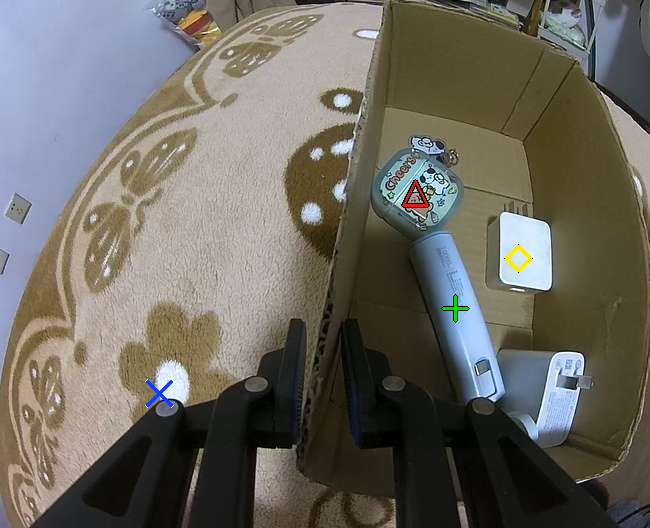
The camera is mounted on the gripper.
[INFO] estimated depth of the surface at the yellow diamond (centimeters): 15.9
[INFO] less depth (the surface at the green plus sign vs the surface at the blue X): surface at the green plus sign
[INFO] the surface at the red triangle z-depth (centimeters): 17.2
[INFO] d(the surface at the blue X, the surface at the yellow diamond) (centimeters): 26.8
